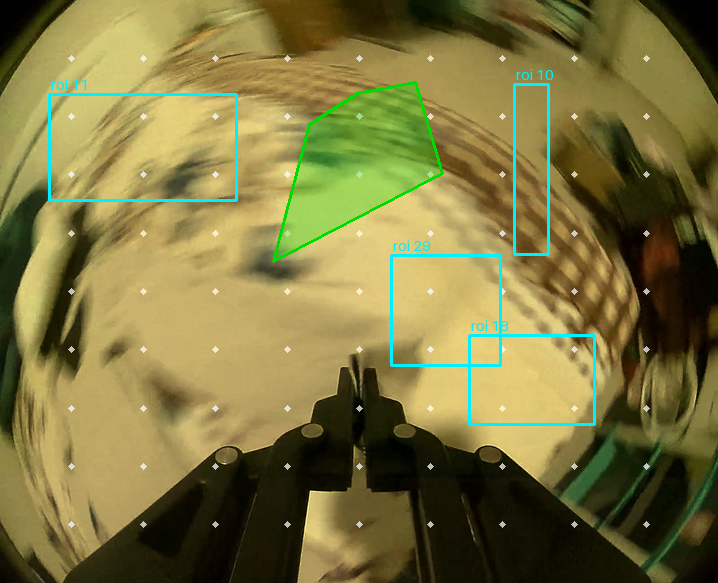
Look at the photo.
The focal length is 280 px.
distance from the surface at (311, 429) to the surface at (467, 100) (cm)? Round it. 90 centimetres.
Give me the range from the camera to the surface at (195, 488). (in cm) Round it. 5 centimetres.
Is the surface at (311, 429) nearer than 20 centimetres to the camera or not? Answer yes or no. Yes.
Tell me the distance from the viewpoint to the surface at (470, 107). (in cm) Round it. 60 centimetres.
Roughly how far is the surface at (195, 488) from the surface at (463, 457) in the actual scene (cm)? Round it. 7 centimetres.
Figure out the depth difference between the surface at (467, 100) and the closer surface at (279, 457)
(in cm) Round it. 55 centimetres.
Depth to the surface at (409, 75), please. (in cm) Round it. 68 centimetres.
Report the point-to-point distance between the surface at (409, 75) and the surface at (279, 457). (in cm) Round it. 103 centimetres.
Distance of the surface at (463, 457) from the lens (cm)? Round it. 6 centimetres.
